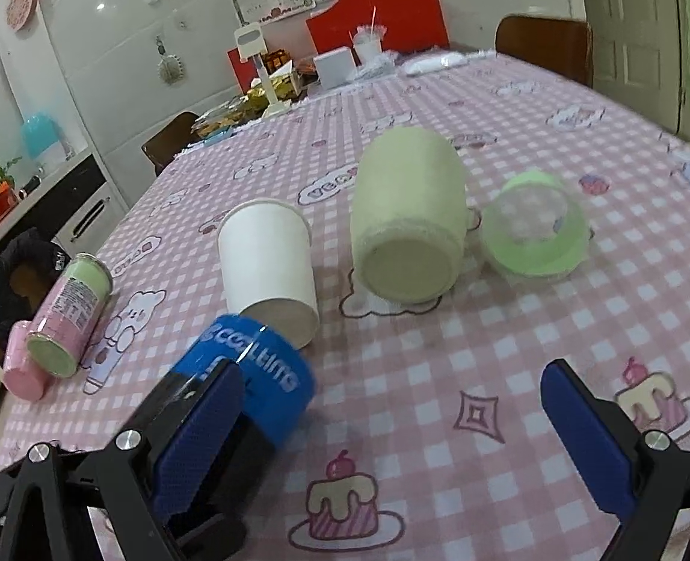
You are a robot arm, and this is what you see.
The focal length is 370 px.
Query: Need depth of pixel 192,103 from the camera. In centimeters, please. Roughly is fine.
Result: Looks like 123 centimeters.
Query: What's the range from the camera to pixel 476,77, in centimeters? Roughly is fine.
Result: About 56 centimeters from the camera.
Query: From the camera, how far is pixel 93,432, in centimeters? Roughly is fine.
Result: It's about 23 centimeters away.
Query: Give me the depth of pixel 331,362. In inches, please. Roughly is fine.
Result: Roughly 9 inches from the viewpoint.
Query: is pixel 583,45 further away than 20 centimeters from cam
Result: yes
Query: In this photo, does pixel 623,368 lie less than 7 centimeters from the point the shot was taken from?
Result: no
